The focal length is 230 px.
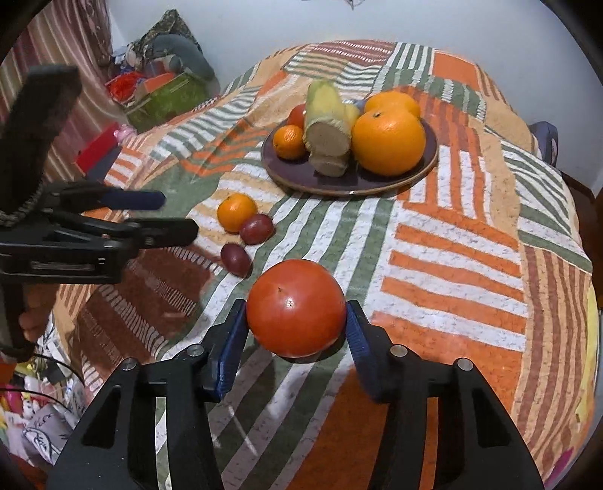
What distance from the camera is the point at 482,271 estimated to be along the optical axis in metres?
0.12

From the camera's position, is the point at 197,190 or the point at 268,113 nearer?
the point at 197,190

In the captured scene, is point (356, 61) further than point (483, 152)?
Yes

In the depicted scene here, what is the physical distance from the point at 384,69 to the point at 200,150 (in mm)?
391

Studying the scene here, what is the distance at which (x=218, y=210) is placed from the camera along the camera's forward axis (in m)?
0.18

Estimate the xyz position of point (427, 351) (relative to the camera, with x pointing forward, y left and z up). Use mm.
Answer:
(102, -71, -55)

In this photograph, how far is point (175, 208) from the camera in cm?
24.0

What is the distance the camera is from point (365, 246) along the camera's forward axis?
15.2 cm

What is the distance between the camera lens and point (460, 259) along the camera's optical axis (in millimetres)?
131

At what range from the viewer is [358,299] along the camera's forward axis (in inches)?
5.09

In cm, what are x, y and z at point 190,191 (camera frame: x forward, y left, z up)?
(25.7, 12.7, 7.1)

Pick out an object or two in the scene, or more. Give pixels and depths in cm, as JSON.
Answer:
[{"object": "big red tomato", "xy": [295, 307], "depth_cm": 9.7}, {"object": "loose mandarin", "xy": [236, 212], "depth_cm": 17.5}, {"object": "dark plate", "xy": [429, 166], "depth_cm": 16.7}]

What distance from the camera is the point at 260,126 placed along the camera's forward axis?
30.9 cm

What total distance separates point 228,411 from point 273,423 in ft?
0.09

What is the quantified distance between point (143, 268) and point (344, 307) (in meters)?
0.18

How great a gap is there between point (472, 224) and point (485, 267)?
37 millimetres

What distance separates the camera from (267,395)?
0.347 feet

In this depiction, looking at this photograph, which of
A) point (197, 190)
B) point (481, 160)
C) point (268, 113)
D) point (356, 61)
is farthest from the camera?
point (356, 61)
